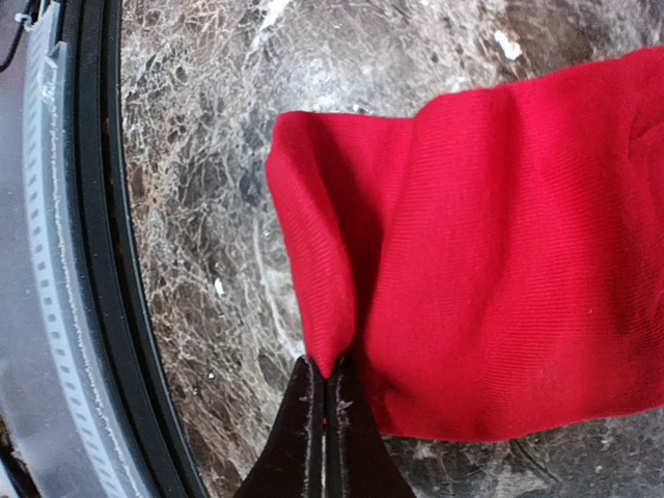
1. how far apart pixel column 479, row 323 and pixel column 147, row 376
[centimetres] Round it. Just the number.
14
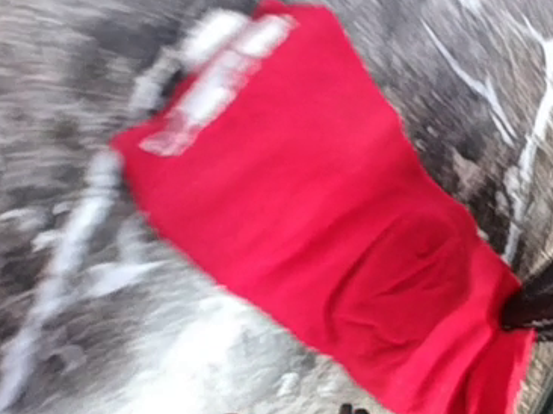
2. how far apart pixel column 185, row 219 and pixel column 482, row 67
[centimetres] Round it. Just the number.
15
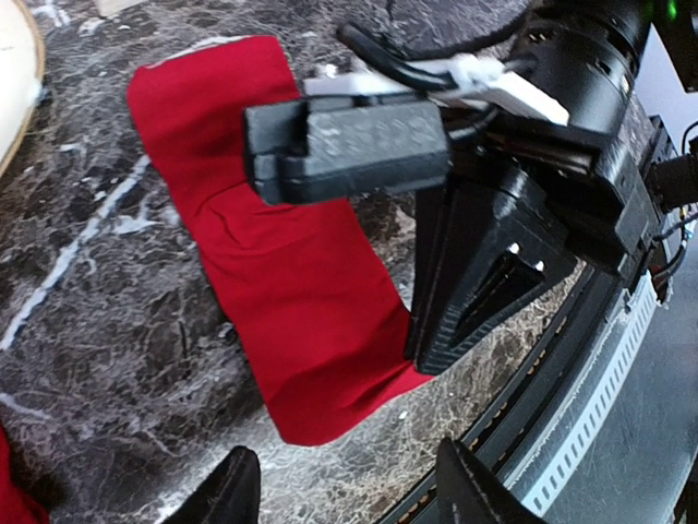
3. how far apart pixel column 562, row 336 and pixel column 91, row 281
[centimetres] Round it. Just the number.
31
